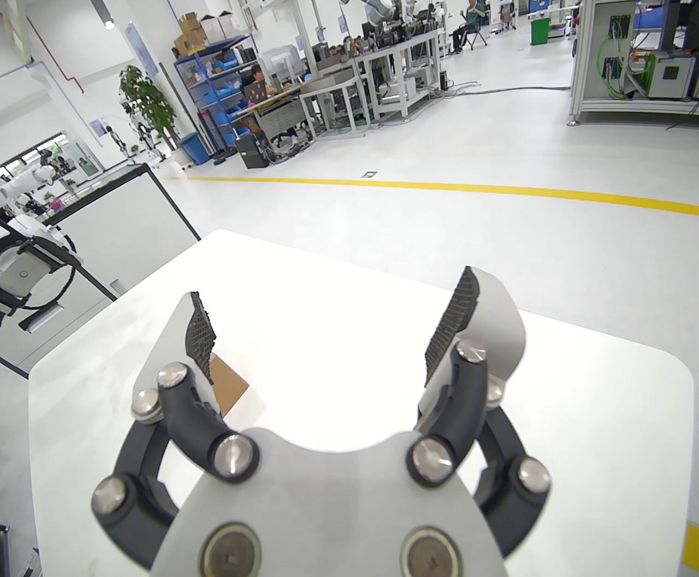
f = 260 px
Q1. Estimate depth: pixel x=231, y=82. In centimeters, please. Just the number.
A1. 420.7

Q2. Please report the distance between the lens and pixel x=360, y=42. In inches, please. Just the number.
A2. 130.9

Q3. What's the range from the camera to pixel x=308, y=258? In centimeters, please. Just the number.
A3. 57.2

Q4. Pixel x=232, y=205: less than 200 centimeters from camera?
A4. no

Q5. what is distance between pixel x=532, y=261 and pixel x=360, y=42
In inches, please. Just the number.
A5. 148.5

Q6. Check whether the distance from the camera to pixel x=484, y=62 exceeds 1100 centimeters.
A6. no

